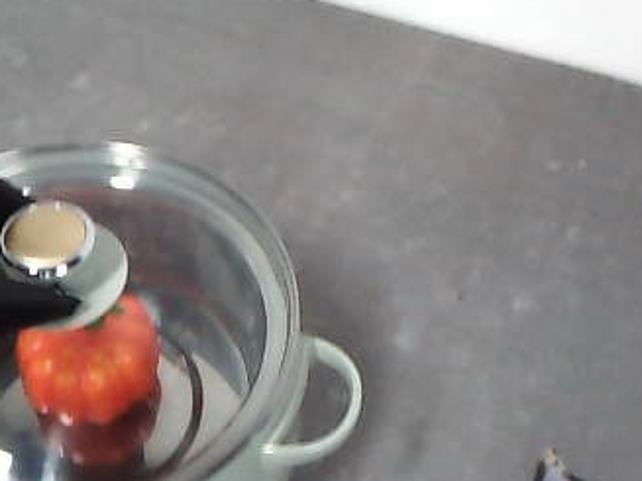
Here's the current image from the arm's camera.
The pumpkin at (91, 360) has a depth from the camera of 17.9 in.
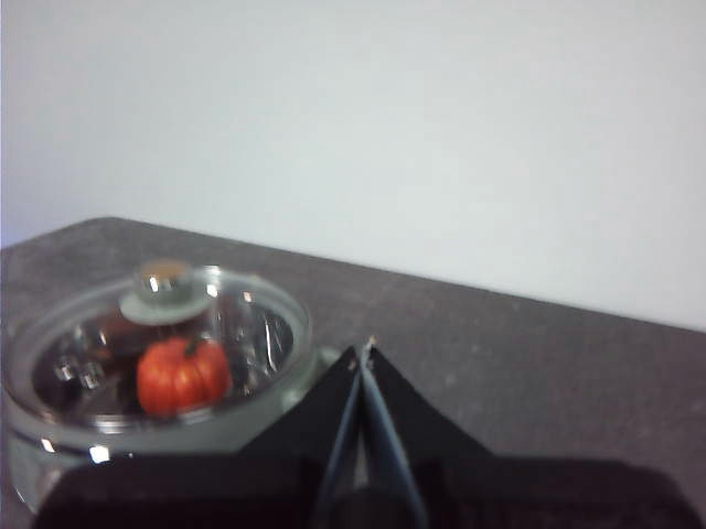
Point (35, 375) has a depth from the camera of 15.6 in.
